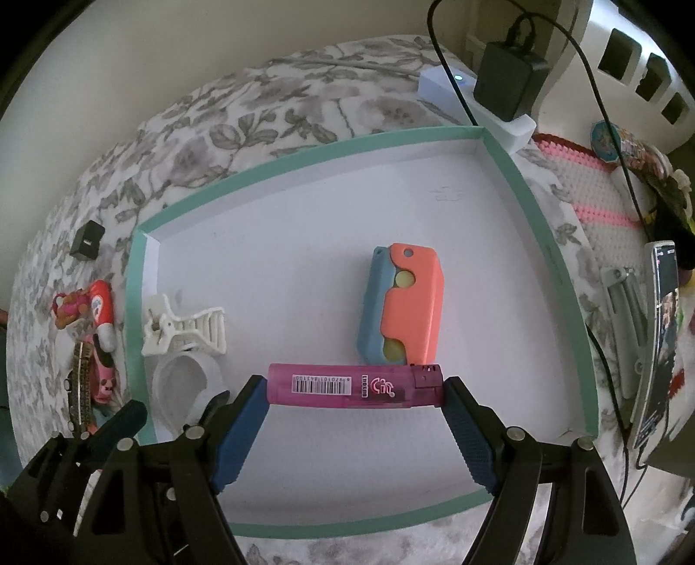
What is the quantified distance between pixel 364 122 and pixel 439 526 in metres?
0.320

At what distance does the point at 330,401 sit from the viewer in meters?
0.111

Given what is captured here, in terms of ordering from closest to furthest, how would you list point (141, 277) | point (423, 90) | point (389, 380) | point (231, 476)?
1. point (231, 476)
2. point (389, 380)
3. point (141, 277)
4. point (423, 90)

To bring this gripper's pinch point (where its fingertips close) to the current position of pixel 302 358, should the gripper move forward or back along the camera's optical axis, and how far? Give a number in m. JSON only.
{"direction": "forward", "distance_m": 0.026}

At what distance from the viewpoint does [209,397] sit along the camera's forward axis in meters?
0.125

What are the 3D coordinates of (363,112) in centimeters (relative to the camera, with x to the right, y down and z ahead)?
(1.1, -17.8, 20.0)

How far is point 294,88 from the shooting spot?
0.223 meters

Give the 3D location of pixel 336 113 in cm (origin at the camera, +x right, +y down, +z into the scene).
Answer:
(-1.5, -17.9, 20.2)

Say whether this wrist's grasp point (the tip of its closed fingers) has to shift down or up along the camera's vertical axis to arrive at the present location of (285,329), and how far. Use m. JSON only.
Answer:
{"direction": "up", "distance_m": 0.022}

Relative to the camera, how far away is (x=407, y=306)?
0.135 m

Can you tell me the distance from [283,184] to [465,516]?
10.51 inches

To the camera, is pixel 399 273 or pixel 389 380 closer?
pixel 389 380

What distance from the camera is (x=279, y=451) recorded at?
14.4cm

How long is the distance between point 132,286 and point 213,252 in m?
0.075

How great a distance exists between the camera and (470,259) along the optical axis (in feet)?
0.522

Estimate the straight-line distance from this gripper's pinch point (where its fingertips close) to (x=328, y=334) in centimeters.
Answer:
3.7

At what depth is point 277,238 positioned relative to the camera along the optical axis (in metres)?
0.175

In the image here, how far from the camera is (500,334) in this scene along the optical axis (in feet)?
0.482

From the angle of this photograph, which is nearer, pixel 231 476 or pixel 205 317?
pixel 231 476

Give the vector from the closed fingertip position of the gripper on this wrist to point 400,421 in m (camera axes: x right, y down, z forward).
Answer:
(0.027, 0.030, 0.013)

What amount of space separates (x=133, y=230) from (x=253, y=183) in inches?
6.33

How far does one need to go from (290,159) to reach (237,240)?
0.070 metres

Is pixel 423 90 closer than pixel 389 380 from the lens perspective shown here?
No

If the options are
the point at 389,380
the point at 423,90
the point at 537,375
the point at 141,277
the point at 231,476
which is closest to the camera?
the point at 231,476

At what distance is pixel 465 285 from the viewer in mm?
156

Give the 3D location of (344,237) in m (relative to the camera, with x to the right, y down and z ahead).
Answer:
(-0.005, -0.045, 0.170)

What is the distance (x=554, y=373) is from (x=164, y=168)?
15.70 inches
